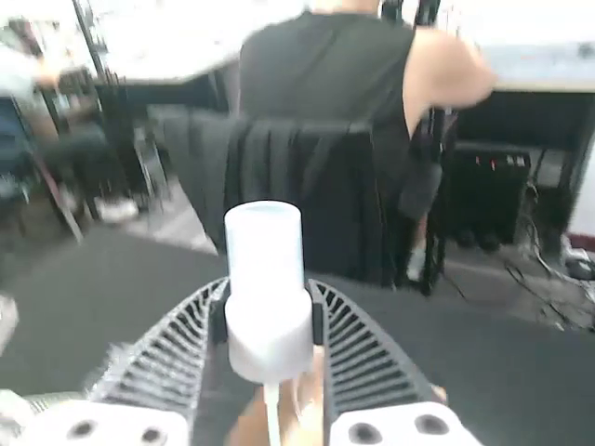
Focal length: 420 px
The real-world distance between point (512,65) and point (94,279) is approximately 1.42 metres.
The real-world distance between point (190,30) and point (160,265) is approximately 1.96 metres.
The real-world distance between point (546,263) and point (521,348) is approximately 1.30 metres.
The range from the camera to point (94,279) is 0.63 metres.
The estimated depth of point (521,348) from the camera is 0.44 metres.
